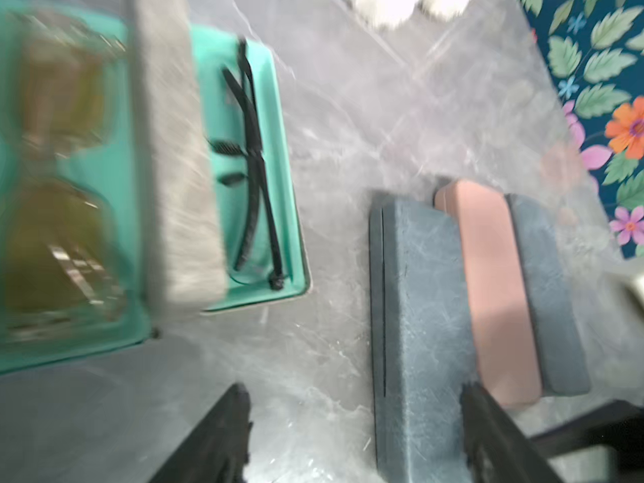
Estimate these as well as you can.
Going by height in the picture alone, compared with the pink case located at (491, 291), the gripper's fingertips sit lower.
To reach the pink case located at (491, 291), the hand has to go right.
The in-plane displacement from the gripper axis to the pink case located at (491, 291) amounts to 100 mm right and 87 mm down.
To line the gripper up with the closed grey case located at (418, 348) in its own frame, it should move 33 mm right and 76 mm down.
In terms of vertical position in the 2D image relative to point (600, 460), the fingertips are further up.
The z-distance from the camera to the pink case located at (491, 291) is 264 mm.
